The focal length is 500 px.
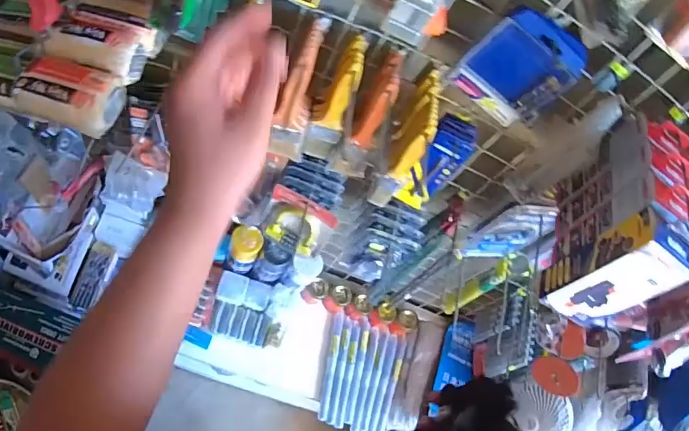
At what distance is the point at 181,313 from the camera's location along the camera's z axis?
345 mm

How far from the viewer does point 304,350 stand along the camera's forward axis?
1149 millimetres

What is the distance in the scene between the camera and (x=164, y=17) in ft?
1.46

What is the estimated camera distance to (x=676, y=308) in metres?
0.57

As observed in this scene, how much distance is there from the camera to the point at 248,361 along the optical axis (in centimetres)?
114.7

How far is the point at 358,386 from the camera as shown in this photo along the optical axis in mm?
1169

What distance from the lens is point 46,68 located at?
16.71 inches

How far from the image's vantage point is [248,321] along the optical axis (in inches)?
44.05

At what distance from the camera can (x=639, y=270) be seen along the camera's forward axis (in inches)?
19.13

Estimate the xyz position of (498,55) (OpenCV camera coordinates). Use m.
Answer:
(0.174, -0.183, 0.520)
